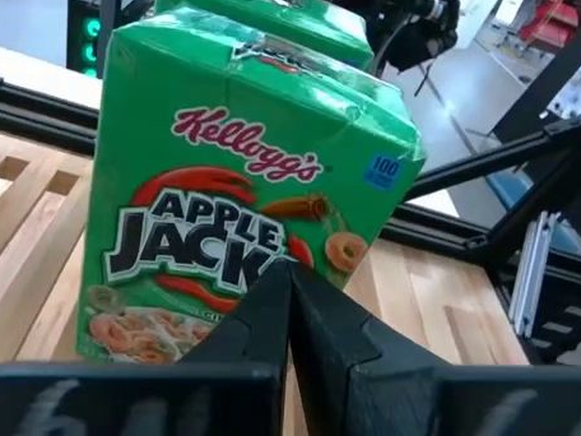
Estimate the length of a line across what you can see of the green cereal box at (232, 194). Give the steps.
Physical span ~ 7.6 cm
Edges: (93, 178), (390, 212)
Apparent span = sqrt((390 - 93)**2 + (212 - 178)**2) = 299 px
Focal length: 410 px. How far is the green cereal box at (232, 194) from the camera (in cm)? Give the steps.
Distance from the camera = focal length * physical span / apparent span = 410 * 7.6 / 299 = 10.4 cm
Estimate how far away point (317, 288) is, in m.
0.087
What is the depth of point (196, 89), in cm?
9.2
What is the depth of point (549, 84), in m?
3.083
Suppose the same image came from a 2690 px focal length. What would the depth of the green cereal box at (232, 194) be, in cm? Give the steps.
Distance from the camera = focal length * physical span / apparent span = 2690 * 7.6 / 299 = 68.4 cm
